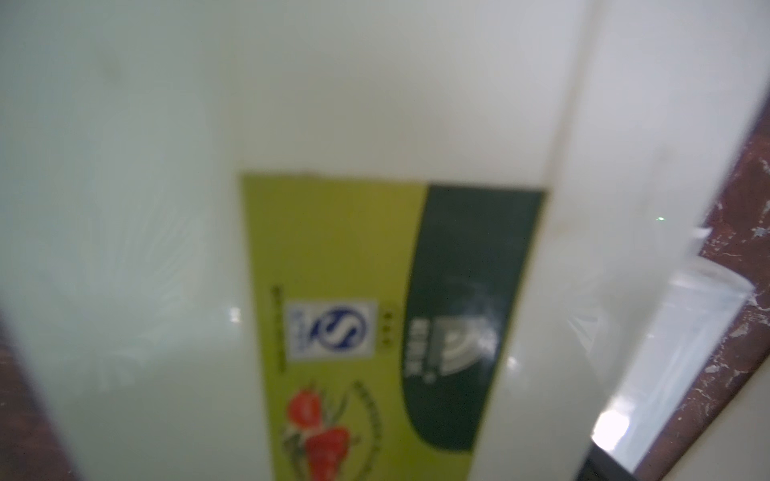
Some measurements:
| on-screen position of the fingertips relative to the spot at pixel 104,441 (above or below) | above |
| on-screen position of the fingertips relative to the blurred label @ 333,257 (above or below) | below |
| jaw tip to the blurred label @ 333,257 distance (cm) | 7.8 |
